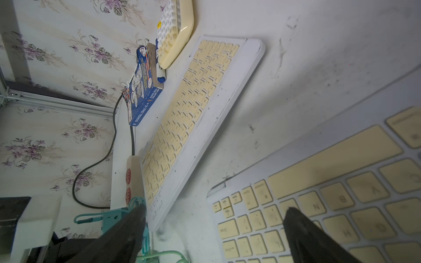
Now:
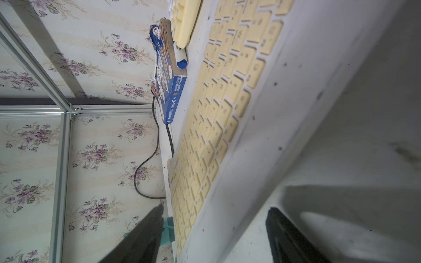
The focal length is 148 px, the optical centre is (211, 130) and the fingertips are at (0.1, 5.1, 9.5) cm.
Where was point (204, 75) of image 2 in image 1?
[183, 88]
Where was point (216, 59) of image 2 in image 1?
[192, 80]
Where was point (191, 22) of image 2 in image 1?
[175, 54]
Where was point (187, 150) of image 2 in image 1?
[161, 144]
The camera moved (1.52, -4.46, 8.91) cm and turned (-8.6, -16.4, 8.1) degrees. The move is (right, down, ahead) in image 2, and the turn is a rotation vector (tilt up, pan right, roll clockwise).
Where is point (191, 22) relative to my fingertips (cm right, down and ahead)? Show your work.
Match in image 1: (175, 54)
Lens distortion: small, but non-square pixels can throw off triangulation
Depth ~ 21.2 cm
Right of the camera ~ -3.0 cm
Down from the camera ~ -14.6 cm
From the fingertips = (right, down, depth) - fingertips = (-3.0, -14.6, 21.2) - (0.1, 5.1, 9.5) = (-3.1, -19.7, 11.7) cm
Between the fingers? no
